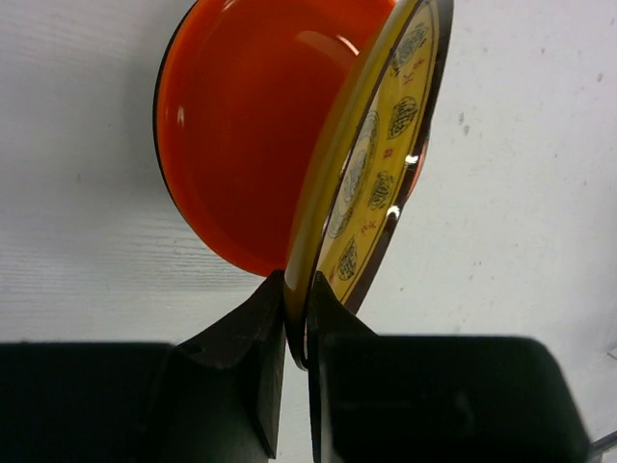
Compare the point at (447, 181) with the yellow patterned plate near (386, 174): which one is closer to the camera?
yellow patterned plate near (386, 174)

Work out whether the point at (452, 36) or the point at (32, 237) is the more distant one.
point at (452, 36)

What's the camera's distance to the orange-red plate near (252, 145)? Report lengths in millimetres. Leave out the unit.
161

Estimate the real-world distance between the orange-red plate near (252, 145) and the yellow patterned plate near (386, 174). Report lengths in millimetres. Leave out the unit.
59

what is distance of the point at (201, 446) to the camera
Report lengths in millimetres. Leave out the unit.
52

